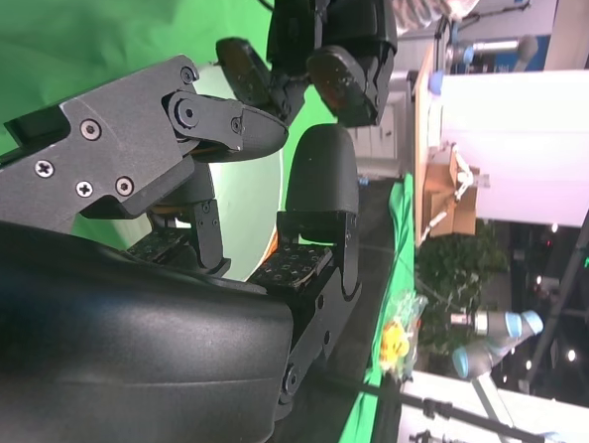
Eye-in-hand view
Check whether the distance from the camera to pixel (x=420, y=309) is below 1.8 metres. Answer: yes
Check whether the distance from the camera to pixel (x=301, y=394) is below 0.5 metres. Answer: no
Check whether the distance from the camera to pixel (x=570, y=118) is below 1 metre. Answer: no
Check whether the distance from the camera to pixel (x=239, y=58) is below 0.6 metres. Answer: yes
Check whether the distance from the camera to pixel (x=235, y=256) is below 0.79 metres. Answer: yes
Check whether the distance from the camera to pixel (x=144, y=46) is below 0.2 metres. Answer: no
Depth to pixel (x=530, y=439), please. Give it in m. Answer: approximately 0.804 metres
